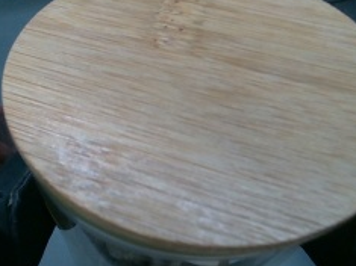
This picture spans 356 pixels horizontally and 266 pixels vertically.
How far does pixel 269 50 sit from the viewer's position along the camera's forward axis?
0.071m

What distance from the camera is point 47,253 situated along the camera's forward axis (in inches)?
5.41

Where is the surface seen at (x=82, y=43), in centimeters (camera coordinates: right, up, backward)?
(-2.0, 1.9, -6.7)

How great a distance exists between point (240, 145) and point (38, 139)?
3.3 cm

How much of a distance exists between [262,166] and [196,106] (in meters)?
0.015

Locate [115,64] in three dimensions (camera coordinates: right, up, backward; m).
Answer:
(-0.012, 0.014, -0.064)

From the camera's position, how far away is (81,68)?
0.204 ft

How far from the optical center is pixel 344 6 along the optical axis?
1.643m

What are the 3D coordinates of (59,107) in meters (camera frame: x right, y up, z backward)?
(-0.021, 0.004, -0.056)

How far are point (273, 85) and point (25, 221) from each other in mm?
59

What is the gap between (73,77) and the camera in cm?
6.1

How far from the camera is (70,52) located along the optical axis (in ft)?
0.212

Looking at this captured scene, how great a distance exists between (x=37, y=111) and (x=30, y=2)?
25.0cm

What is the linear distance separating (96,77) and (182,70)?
17mm

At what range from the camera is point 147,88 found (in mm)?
61

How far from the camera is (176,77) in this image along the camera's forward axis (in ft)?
0.208

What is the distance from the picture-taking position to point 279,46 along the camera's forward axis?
0.072 m
